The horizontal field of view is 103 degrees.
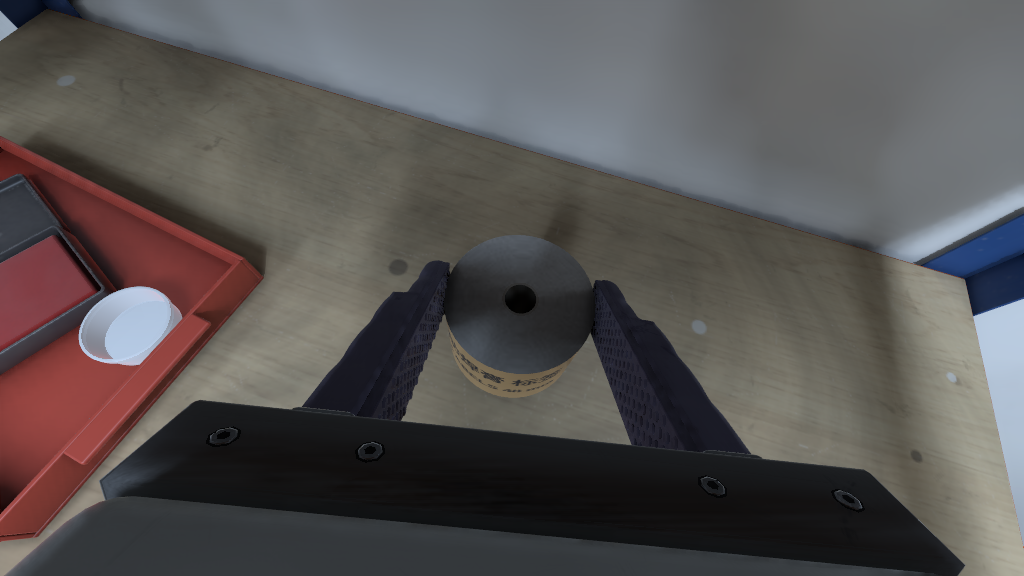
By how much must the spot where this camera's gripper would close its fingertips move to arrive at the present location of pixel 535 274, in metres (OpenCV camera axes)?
(0.007, -0.009, -0.007)

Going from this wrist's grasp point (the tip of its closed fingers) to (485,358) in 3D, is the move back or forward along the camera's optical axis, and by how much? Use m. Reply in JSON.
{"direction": "back", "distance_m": 0.027}

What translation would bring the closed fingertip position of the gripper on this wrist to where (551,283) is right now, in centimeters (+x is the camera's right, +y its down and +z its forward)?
(1.5, -0.5, -0.8)

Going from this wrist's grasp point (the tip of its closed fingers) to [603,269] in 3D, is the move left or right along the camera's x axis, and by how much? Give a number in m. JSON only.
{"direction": "right", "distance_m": 0.068}

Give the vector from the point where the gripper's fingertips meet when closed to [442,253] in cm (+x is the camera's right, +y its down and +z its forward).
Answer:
(-5.8, -2.9, 11.2)

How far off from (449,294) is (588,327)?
67 millimetres

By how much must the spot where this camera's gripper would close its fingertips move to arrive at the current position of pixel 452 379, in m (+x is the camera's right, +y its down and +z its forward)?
(-0.044, 0.059, 0.070)

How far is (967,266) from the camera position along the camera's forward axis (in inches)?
13.41

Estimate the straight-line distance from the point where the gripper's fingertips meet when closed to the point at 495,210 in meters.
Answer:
0.15

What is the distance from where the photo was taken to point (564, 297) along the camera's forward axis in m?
0.20

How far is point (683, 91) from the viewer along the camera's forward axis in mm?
294

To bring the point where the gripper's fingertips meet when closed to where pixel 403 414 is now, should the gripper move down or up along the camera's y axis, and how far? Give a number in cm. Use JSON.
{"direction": "down", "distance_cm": 3.7}

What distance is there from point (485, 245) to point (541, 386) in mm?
78

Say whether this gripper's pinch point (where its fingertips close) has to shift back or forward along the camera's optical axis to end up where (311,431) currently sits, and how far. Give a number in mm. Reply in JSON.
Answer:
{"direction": "back", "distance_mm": 137}

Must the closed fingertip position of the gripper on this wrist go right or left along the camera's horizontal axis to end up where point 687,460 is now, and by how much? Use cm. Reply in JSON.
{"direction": "right", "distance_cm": 2.8}

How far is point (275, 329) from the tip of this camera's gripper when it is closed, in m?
0.19

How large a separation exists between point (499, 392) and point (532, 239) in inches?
3.24

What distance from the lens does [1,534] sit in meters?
0.20

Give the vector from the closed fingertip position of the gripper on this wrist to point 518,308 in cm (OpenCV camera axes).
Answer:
(0.0, 0.9, 1.6)

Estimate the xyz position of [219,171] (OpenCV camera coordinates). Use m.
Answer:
(-0.240, -0.096, 0.338)
